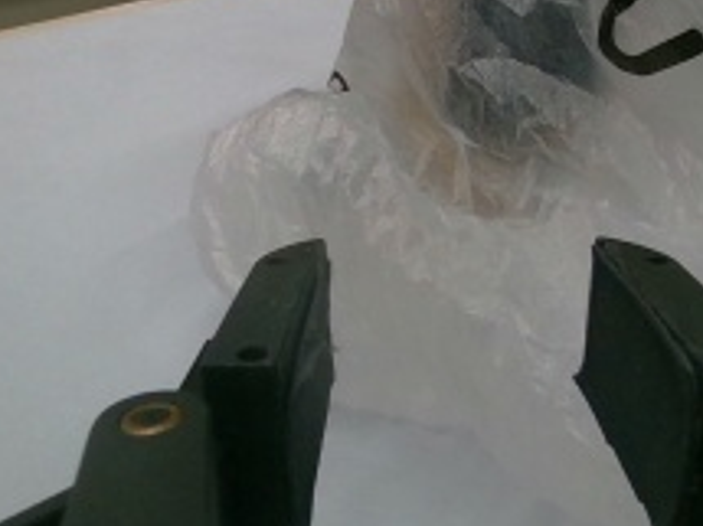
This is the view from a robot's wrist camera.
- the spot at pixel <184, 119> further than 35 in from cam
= No.
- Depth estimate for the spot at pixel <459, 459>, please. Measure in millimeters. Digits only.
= 208
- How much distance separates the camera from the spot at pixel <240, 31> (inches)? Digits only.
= 18.6
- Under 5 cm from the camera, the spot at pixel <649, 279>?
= No.
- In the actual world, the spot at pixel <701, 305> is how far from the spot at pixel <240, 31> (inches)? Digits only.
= 17.2
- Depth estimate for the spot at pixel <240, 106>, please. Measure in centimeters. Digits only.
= 38.5
